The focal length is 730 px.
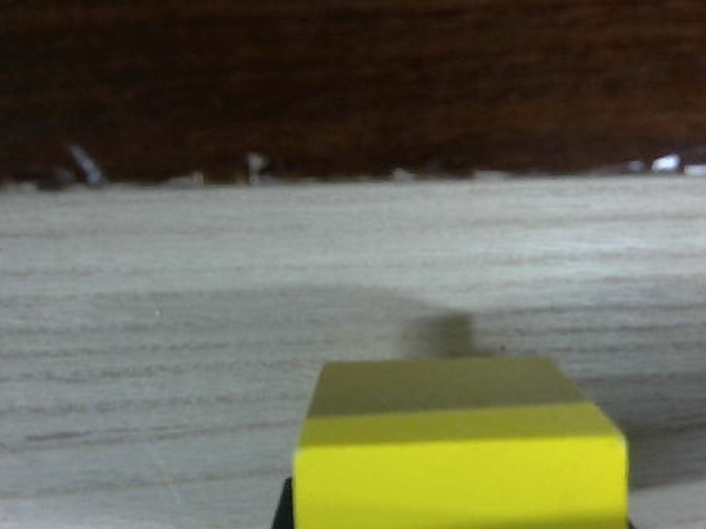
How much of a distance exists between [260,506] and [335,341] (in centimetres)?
4.5

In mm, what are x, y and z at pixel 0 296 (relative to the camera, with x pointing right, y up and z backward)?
(-84, -8, -177)

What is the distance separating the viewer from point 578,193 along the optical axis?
0.179 meters

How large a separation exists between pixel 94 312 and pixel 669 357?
0.144 meters

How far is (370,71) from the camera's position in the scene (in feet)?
0.292

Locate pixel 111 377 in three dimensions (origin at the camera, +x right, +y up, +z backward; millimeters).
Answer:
(-58, -27, -179)

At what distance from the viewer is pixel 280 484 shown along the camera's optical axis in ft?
0.602

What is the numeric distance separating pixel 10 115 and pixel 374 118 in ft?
0.143

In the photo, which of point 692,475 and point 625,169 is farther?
point 692,475

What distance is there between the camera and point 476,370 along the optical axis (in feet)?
0.491

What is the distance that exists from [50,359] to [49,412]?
0.013m

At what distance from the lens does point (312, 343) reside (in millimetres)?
180

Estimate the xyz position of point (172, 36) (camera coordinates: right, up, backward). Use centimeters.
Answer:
(-2.2, 2.7, -8.8)

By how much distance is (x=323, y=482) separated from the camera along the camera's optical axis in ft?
0.380

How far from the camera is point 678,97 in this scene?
3.55 inches

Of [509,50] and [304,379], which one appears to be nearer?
[509,50]

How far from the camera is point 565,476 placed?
0.378 feet

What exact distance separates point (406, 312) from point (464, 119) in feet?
0.313

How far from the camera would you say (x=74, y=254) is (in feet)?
0.578

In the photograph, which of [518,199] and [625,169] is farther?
[518,199]

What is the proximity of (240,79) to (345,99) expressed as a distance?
0.042 feet
